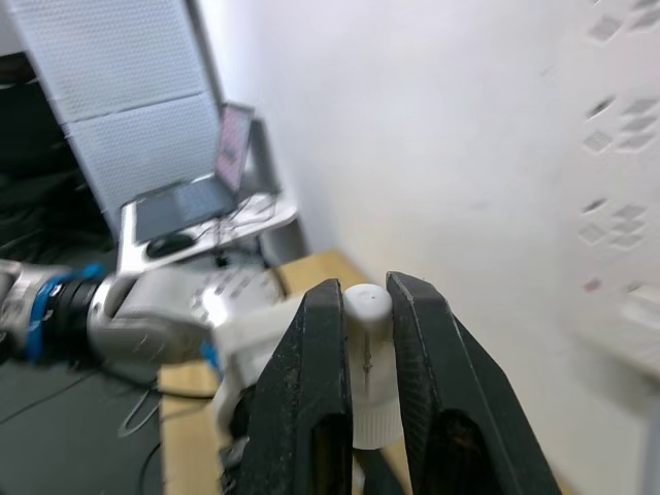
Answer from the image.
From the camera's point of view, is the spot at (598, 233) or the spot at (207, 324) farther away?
The spot at (207, 324)
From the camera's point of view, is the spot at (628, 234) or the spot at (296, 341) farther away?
The spot at (628, 234)
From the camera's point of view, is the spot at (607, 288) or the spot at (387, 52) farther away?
The spot at (387, 52)
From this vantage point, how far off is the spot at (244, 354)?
17.8cm
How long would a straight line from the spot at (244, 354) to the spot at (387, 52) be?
29.8cm
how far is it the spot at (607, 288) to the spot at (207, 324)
22.2cm
